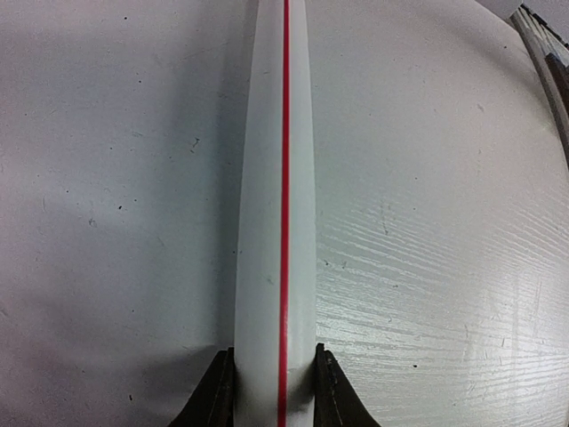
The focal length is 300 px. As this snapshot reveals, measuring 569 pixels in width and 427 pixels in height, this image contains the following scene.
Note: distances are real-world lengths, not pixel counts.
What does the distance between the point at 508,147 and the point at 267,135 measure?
0.578ft

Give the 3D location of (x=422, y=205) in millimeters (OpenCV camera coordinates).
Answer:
(70, -1, 134)

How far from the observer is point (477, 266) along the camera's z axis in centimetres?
13.0

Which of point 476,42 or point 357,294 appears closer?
point 357,294

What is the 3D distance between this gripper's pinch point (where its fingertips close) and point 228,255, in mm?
42

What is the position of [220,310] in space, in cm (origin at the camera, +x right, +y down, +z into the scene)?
(-2.0, 3.7, 10.2)

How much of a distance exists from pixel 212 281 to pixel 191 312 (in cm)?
1.4

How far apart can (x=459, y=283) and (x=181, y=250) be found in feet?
0.413

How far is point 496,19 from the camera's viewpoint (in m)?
0.259

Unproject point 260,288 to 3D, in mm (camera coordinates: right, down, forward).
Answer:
(-5, 25, 90)

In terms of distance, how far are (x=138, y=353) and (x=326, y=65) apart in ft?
0.532

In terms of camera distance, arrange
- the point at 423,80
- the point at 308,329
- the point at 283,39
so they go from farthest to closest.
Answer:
the point at 423,80 → the point at 283,39 → the point at 308,329

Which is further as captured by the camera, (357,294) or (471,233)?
(471,233)

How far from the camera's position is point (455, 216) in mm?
137

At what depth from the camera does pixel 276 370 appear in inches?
3.04

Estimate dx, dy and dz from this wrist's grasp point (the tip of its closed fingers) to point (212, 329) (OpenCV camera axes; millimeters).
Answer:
(-23, -9, 6)

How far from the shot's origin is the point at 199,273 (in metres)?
0.105

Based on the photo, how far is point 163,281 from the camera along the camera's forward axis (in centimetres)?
10.2

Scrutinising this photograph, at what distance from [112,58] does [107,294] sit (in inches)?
4.55

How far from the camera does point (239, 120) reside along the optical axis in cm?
12.9

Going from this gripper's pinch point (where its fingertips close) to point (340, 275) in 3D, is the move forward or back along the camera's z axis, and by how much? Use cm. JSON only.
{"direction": "forward", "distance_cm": 2.2}

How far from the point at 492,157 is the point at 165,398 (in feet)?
0.709

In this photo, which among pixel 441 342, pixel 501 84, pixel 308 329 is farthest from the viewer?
pixel 501 84

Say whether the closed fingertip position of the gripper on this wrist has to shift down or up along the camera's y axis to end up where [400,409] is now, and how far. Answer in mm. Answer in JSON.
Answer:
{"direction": "down", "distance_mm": 33}

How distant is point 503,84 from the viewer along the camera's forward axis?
198 millimetres

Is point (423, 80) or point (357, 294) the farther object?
point (423, 80)

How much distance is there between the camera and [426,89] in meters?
0.165
